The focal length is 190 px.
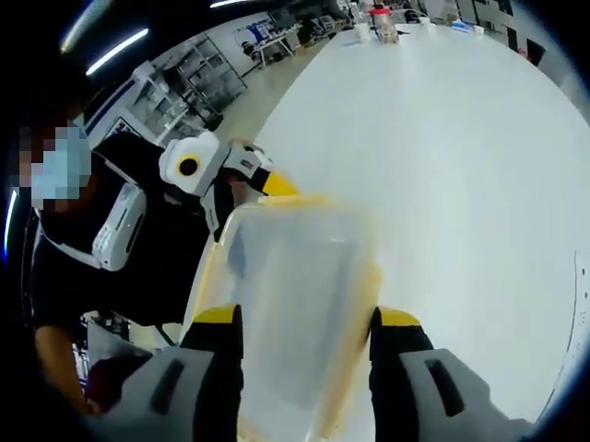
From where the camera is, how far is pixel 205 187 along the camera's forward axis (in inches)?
9.04

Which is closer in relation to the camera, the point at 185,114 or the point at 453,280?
the point at 453,280

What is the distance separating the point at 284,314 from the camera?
19.1cm

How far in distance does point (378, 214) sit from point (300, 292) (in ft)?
0.385

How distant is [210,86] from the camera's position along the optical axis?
102.25 inches

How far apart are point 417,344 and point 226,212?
0.816ft

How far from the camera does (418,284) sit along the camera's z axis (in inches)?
5.97

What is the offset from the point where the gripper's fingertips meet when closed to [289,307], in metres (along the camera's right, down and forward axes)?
(-0.029, 0.031, 0.066)

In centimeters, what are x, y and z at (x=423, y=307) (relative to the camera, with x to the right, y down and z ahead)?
(10.5, 7.3, 14.0)

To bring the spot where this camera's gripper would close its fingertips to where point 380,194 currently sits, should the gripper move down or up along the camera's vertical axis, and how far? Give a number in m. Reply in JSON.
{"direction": "up", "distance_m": 0.091}

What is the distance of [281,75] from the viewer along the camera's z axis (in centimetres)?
296.4

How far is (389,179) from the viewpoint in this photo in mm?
214

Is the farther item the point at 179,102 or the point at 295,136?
the point at 179,102

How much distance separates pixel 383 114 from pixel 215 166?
0.903ft

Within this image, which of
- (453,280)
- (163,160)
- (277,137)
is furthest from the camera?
(277,137)

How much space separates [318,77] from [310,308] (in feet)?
1.962

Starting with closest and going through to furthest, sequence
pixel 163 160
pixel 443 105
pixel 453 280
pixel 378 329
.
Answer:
pixel 378 329
pixel 453 280
pixel 163 160
pixel 443 105

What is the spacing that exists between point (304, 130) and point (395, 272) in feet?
0.952

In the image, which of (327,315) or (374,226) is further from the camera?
(374,226)

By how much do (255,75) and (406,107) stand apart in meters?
5.171

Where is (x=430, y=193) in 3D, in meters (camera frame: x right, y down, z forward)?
(0.139, -0.035, 0.183)

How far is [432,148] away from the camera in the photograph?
205 mm

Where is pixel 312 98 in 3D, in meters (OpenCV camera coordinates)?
(0.016, -0.306, 0.396)

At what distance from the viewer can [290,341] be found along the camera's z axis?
17.4cm

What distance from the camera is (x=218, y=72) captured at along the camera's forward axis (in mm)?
2531

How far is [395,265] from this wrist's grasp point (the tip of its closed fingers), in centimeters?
8.6

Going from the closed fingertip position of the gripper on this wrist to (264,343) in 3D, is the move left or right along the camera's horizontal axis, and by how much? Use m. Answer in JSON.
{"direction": "left", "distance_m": 0.057}
